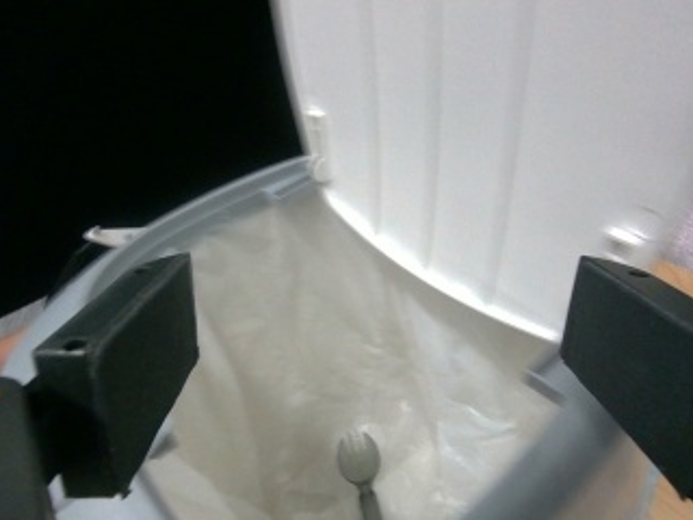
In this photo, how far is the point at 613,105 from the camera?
0.12 m

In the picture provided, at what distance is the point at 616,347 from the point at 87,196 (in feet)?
2.92

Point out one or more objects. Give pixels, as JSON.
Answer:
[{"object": "small grey plastic fork", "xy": [360, 460]}]

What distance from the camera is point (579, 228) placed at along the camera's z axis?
0.14 metres

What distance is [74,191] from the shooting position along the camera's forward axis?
791 millimetres

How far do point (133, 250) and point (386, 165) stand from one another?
12.3cm

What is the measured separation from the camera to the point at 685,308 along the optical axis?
74mm

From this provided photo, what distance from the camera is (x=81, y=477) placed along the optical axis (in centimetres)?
6.6

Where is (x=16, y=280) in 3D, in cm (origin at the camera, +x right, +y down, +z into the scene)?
(-56.3, 3.5, 78.0)

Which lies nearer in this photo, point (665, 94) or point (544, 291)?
point (665, 94)

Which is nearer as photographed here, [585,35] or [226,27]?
[585,35]

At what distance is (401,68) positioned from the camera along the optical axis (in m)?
0.17

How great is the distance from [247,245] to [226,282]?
0.02 meters

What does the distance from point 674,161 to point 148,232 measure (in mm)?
203

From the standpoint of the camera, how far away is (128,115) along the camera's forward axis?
0.81 metres

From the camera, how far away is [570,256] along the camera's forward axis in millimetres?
145

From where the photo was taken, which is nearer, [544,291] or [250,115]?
[544,291]

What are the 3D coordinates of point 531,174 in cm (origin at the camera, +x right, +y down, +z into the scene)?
(5.7, -2.6, 14.6)
